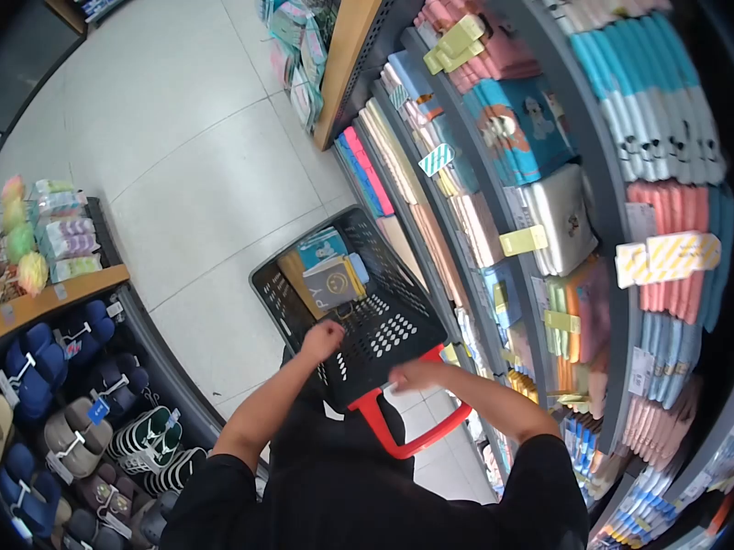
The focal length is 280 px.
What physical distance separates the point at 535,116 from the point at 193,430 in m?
1.825

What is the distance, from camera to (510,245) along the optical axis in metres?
0.425

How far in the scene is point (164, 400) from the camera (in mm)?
1118

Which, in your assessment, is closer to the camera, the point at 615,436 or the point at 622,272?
the point at 622,272

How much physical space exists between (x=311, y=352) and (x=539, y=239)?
0.474 meters

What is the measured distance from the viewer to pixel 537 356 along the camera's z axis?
20.36 inches

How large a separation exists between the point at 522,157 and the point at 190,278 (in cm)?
142.7

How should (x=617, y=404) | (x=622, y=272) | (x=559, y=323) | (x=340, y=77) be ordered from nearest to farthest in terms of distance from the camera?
1. (x=622, y=272)
2. (x=617, y=404)
3. (x=559, y=323)
4. (x=340, y=77)

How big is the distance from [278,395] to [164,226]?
121.3 cm

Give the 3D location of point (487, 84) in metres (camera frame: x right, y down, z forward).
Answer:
(0.172, -0.276, 0.309)

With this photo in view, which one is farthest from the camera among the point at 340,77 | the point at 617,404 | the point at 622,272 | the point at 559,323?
the point at 340,77

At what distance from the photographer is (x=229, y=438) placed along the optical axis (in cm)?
32.9

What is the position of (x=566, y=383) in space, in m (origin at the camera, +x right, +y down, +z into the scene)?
(0.469, 0.254, 0.505)

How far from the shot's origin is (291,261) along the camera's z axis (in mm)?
1178

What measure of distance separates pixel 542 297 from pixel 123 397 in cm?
144.5

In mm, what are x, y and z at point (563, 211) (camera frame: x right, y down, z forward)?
(320, -107, 371)

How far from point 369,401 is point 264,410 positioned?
37.4 centimetres

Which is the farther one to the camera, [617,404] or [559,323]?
[559,323]

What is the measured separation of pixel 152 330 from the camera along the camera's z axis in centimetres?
116.0

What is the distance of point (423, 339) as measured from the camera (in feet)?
2.642

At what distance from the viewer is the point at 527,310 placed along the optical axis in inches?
19.25

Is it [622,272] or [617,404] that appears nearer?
[622,272]

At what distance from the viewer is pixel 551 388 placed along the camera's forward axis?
53.1 cm
